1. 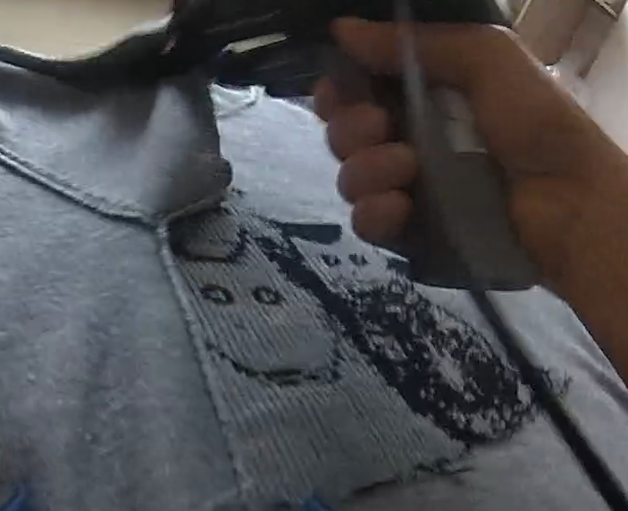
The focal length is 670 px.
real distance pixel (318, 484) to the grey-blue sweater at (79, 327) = 92 mm.
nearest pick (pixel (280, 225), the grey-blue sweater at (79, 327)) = The grey-blue sweater at (79, 327).
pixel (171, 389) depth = 204 mm.
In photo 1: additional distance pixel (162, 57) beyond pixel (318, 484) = 115 mm.
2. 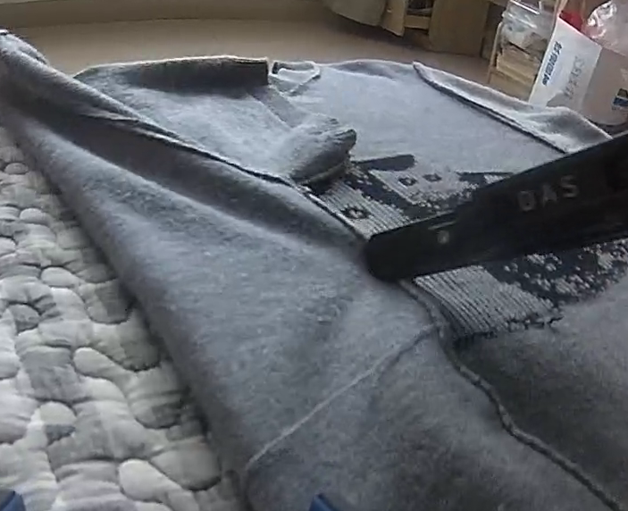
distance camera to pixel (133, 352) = 205 mm.
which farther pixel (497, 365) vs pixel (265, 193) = Pixel (265, 193).
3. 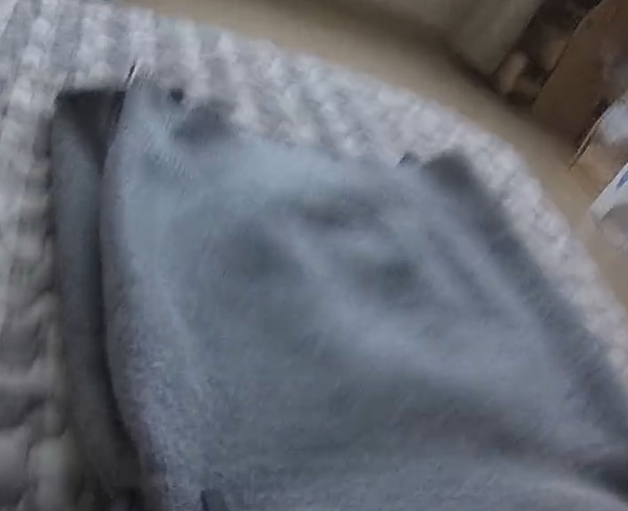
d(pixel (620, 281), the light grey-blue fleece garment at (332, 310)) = 1702 mm.
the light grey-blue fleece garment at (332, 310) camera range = 252 mm.
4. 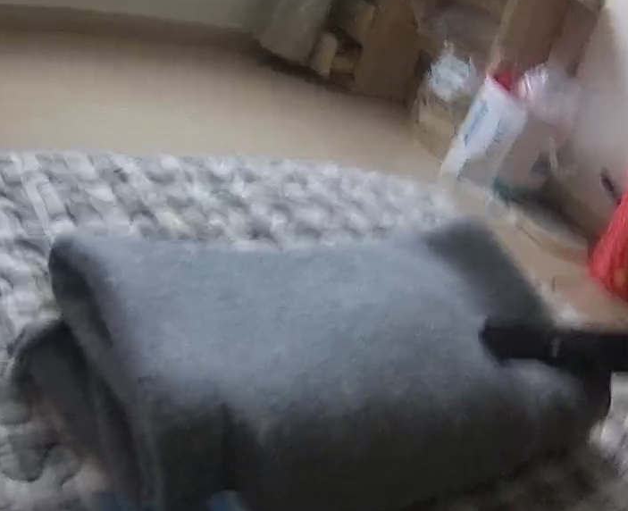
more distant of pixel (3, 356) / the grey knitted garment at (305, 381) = Pixel (3, 356).
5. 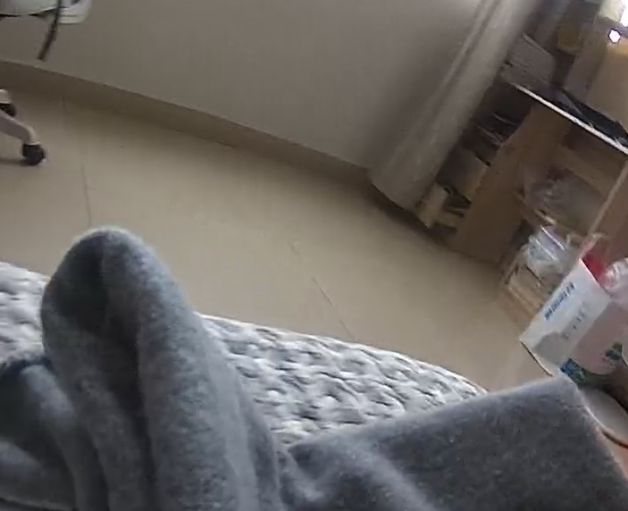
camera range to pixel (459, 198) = 2660 mm.
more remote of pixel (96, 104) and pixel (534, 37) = Pixel (534, 37).
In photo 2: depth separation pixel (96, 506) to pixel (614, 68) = 1662 mm.
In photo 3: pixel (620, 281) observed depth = 1725 mm.
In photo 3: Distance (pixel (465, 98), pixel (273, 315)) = 2220 mm.
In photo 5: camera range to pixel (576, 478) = 223 mm.
